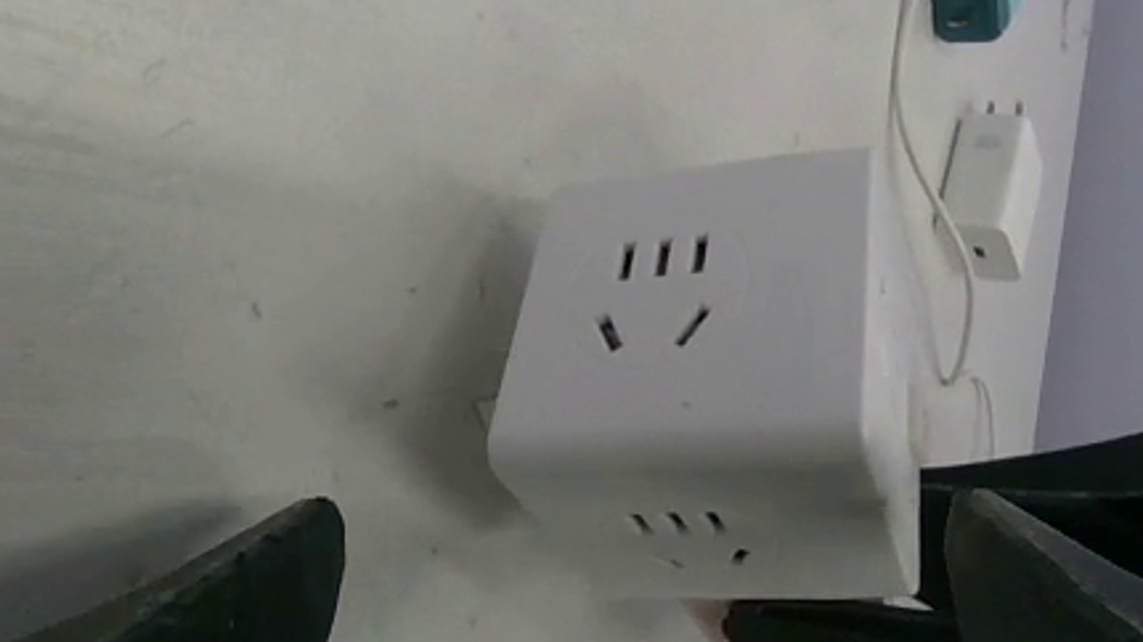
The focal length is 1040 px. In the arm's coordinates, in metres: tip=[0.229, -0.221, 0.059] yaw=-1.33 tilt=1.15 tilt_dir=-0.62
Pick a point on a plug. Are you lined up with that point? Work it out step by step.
Plug: at (990, 192)
Spot straight below the gripper: (554, 495)
Offset right in the image ≈ 0.327 m
Offset up in the image ≈ 0.030 m
Image right, in the arm's axes = (cos(yaw), sin(yaw)) = (cos(-1.33), sin(-1.33)) = (0.238, -0.971)
Image up, in the arm's axes = (-sin(yaw), cos(yaw)) = (0.971, 0.238)
Move = offset right × image right + offset up × image up = 0.327 × (0.238, -0.971) + 0.030 × (0.971, 0.238) = (0.107, -0.310) m
Target = tip + move = (0.229, -0.221) + (0.107, -0.310) = (0.336, -0.531) m
Distance to move = √(0.107² + (-0.310)²) = 0.328 m
Lined up (within 0.02 m)? 0.328 ≥ 0.02, so no
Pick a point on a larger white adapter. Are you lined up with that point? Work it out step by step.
Larger white adapter: at (701, 417)
Spot straight below the gripper: (554, 495)
Offset right in the image ≈ 0.006 m
Offset up in the image ≈ 0.014 m
Image right, in the arm's axes = (cos(yaw), sin(yaw)) = (cos(-1.33), sin(-1.33)) = (0.238, -0.971)
Image up, in the arm's axes = (-sin(yaw), cos(yaw)) = (0.971, 0.238)
Move = offset right × image right + offset up × image up = 0.006 × (0.238, -0.971) + 0.014 × (0.971, 0.238) = (0.015, -0.002) m
Target = tip + move = (0.229, -0.221) + (0.015, -0.002) = (0.244, -0.223) m
Distance to move = √(0.015² + (-0.002)²) = 0.015 m
Lined up (within 0.02 m)? 0.015 < 0.02, so yes
